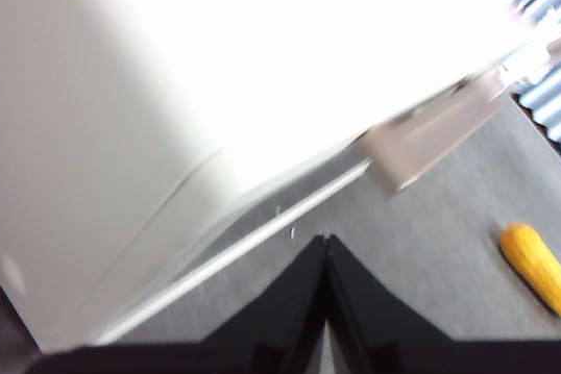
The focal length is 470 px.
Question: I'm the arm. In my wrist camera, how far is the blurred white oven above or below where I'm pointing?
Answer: up 2.3 in

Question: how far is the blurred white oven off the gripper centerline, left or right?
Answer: left 1.4 in

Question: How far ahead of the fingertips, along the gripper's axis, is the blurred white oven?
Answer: 1.0 in

